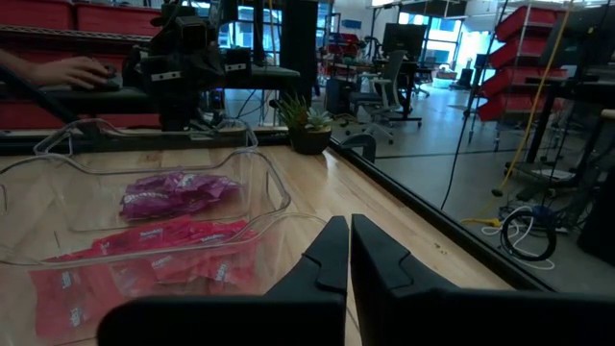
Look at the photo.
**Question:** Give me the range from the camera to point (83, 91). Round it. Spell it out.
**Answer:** Ninety centimetres

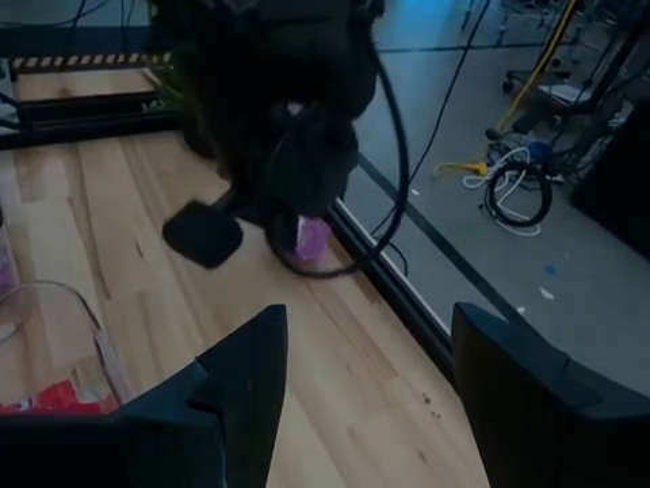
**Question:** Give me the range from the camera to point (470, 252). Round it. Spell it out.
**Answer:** One hundred ninety centimetres

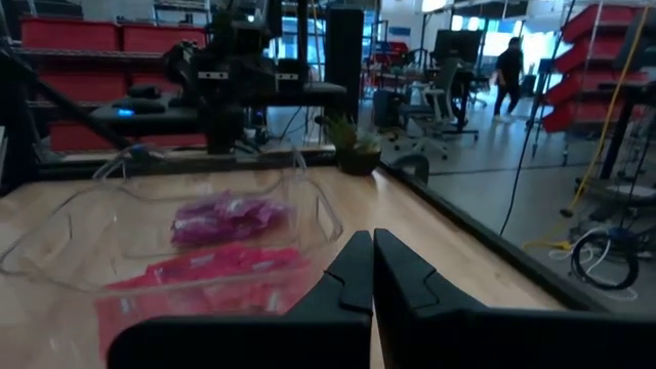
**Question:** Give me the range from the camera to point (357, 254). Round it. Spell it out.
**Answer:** Eight centimetres

